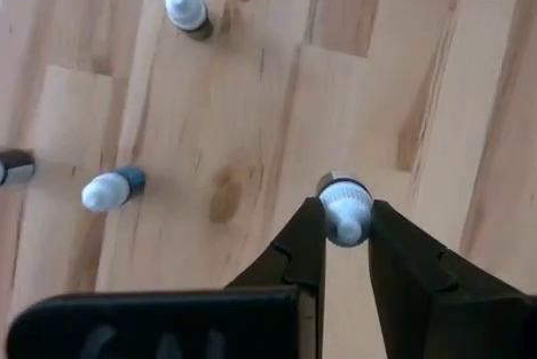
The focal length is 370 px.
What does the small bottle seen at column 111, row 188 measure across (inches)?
Approx. 0.7 inches.
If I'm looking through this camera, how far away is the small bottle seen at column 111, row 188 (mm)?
Approx. 181 millimeters.
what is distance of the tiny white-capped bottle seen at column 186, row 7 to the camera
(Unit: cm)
Approx. 17.2 centimeters.
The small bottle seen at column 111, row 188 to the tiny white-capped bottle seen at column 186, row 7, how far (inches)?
Approx. 3.7 inches.
